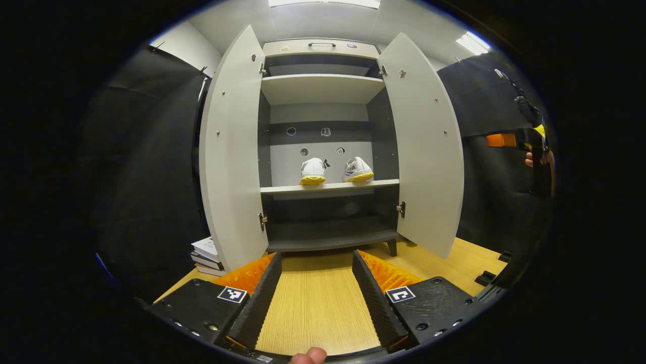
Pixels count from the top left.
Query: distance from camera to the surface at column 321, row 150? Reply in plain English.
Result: The estimated depth of the surface at column 321, row 150 from the camera is 70.8 centimeters.
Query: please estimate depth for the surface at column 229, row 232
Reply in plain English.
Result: In camera coordinates, the surface at column 229, row 232 has a depth of 25.2 centimeters.
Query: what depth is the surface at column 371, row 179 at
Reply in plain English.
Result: The distance from the camera to the surface at column 371, row 179 is 72.6 centimeters.
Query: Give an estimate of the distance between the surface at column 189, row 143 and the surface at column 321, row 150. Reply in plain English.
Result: The actual distance between the surface at column 189, row 143 and the surface at column 321, row 150 is close to 78.3 centimeters.
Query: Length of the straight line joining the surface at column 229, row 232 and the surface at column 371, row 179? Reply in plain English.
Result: Measured point to point, the surface at column 229, row 232 and the surface at column 371, row 179 are 63.5 centimeters apart.
